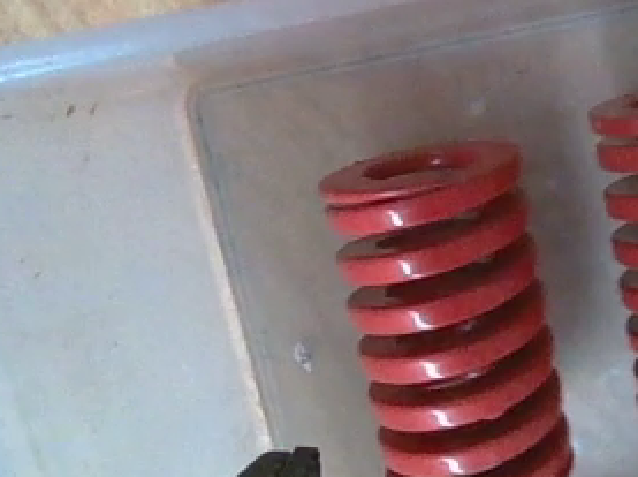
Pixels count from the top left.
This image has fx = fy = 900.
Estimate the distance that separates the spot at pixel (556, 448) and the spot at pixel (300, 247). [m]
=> 0.054 m.
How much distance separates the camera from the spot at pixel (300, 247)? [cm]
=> 15.5 cm.
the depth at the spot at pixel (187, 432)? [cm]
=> 16.6 cm.
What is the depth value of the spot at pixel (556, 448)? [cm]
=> 13.0 cm.
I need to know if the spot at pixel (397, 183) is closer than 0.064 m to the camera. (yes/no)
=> No.
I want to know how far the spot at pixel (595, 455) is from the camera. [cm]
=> 16.0 cm.
